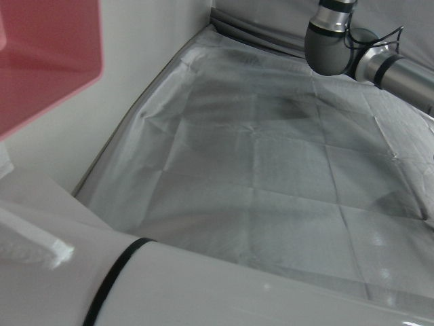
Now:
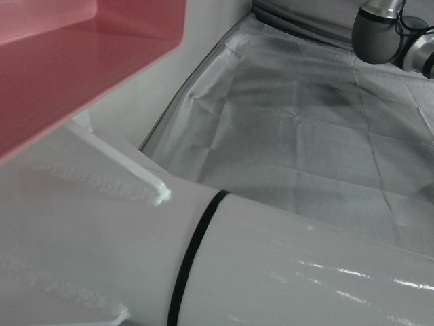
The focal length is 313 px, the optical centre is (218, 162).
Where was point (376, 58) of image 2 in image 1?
[328, 70]
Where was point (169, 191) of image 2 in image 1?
[70, 250]
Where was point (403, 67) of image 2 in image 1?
[355, 78]
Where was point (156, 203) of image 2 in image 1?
[53, 265]
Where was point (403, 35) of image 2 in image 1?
[352, 48]
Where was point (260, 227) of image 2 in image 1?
[174, 283]
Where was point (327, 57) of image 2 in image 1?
[287, 68]
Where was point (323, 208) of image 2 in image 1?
[278, 228]
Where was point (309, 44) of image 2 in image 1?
[269, 55]
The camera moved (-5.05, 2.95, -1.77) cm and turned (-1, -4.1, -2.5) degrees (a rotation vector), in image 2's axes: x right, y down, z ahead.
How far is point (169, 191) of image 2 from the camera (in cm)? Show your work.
In image 1: (70, 250)
Lens distortion: small
With the camera's turn undone = (70, 250) rotated by (1, 4.1, 2.5) degrees = (94, 236)
Disparity in x = 94 − 169 = -75 px
Pixels from centre = 94 − 218 = -124 px
Depth = (focal length × move right − pixels from centre × move ahead) / disparity = (313 × (-5.05) − (-124) × (-1.77)) / (-75) = (-1580.65 − 219.48) / (-75) = -1800.13 / (-75) = 24.0 cm
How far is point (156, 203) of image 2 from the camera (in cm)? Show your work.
In image 1: (53, 265)
Lens distortion: small
With the camera's turn undone = (53, 265) rotated by (1, 4.1, 2.5) degrees = (77, 249)
Disparity in x = 77 − 156 = -79 px
Pixels from centre = 77 − 218 = -141 px
Depth = (focal length × move right − pixels from centre × move ahead) / disparity = (313 × (-5.05) − (-141) × (-1.77)) / (-79) = (-1580.65 − 249.57) / (-79) = -1830.22 / (-79) = 23.2 cm
